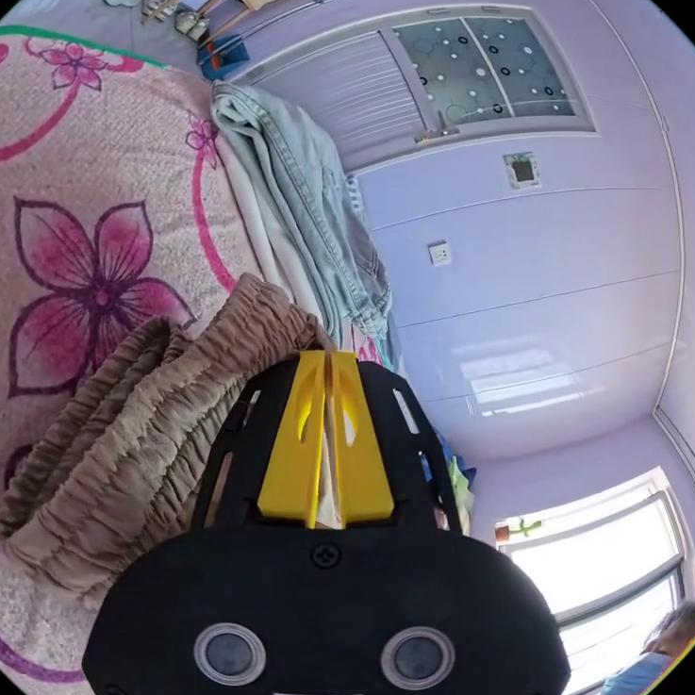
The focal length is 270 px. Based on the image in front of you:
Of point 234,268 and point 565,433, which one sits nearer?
point 234,268

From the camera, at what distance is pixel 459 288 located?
206.5 cm

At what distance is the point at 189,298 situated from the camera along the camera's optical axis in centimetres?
28.8

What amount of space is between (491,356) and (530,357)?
0.411m

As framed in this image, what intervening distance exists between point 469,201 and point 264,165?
194.0cm

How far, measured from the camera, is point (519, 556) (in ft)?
5.996

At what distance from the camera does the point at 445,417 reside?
2.653m

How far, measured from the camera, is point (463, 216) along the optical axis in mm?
1806

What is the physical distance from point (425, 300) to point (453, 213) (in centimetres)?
74.0

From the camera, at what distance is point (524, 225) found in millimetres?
1721

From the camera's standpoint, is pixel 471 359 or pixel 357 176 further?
pixel 471 359

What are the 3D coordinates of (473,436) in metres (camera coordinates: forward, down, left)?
(2.706, 0.986, -1.431)

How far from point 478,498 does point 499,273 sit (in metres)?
2.369

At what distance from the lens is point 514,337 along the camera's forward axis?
214.5cm

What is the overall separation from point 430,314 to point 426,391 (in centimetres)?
80.3

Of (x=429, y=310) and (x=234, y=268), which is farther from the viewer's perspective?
(x=429, y=310)

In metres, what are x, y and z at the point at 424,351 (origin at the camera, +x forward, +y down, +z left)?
(2.370, 0.032, -0.708)

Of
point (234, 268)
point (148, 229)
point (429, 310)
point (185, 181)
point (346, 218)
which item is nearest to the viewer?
point (148, 229)

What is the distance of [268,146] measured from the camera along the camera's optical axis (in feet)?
1.137

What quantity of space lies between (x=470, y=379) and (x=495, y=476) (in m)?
1.358

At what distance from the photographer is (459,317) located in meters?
2.172

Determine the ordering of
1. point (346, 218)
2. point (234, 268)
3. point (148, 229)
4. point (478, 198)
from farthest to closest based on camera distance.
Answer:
1. point (478, 198)
2. point (346, 218)
3. point (234, 268)
4. point (148, 229)

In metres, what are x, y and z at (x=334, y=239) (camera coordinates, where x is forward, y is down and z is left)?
(0.477, -0.203, 0.023)
